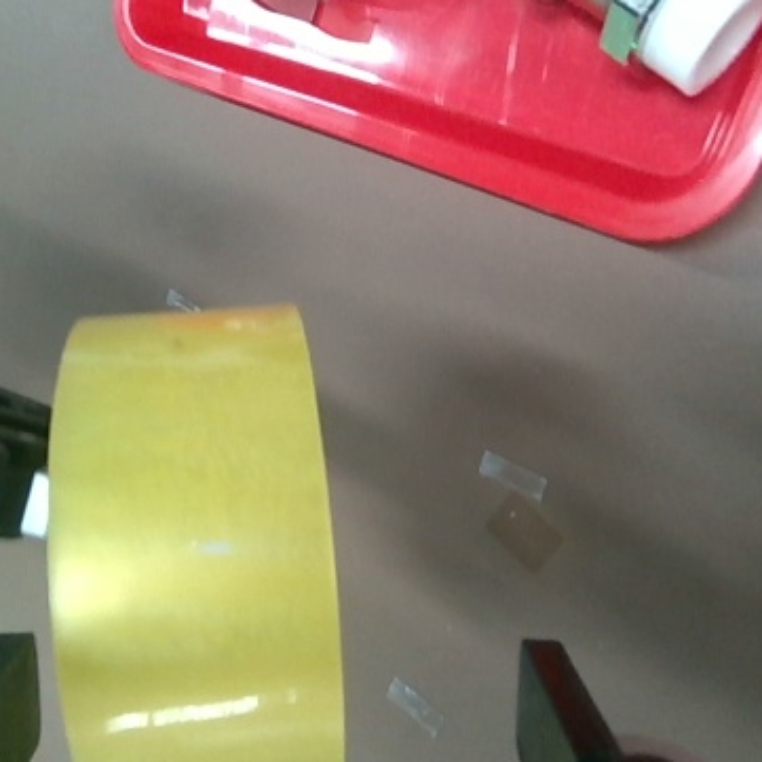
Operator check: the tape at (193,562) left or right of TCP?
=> Left, as far as I can tell.
